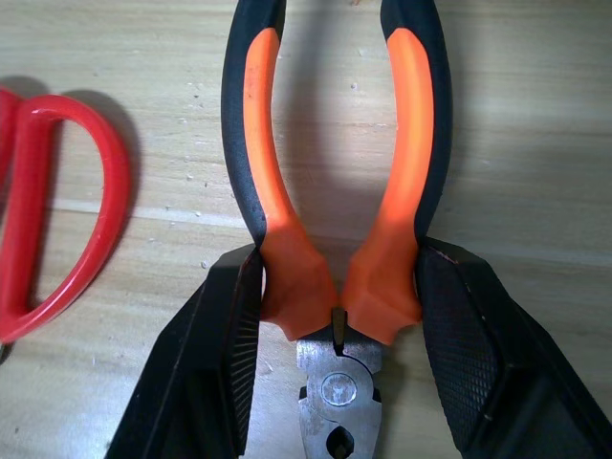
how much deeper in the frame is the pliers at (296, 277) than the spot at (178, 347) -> around 28 millimeters
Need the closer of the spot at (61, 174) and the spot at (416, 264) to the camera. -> the spot at (416, 264)
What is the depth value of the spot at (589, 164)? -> around 102 millimeters
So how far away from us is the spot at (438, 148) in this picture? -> around 91 millimeters
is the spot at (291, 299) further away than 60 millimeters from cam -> yes
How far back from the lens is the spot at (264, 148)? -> around 92 millimeters
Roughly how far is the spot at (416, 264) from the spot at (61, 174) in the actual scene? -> around 120 millimeters
